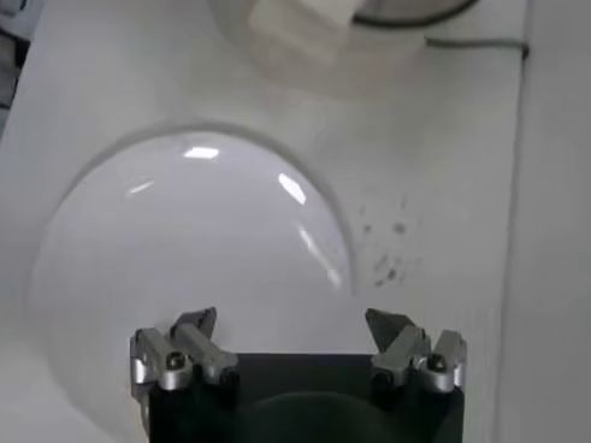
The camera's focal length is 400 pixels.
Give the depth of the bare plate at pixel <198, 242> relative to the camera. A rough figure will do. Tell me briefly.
Somewhere near 42 cm.
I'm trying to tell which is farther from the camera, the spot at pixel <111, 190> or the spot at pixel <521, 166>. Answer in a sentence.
The spot at pixel <521, 166> is farther.
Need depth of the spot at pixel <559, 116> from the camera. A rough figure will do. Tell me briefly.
Roughly 49 cm.
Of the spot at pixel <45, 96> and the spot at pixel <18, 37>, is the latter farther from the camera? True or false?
true
